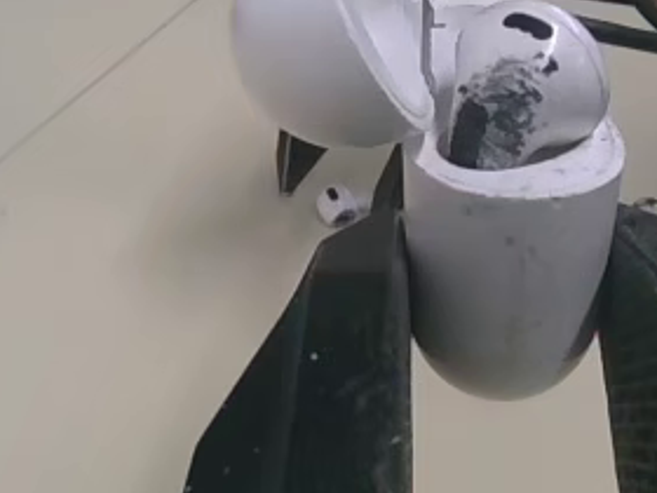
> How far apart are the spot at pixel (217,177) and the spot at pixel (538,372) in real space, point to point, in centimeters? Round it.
approx 29 centimeters
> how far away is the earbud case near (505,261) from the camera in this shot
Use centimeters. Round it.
I'd estimate 8 centimeters.
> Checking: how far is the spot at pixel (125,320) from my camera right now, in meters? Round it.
The spot at pixel (125,320) sits about 0.29 meters away.
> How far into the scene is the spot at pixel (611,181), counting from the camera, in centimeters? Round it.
I'd say 8 centimeters.
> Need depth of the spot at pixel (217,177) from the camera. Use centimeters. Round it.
The spot at pixel (217,177) sits about 36 centimeters away.
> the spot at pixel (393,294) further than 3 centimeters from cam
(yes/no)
Yes
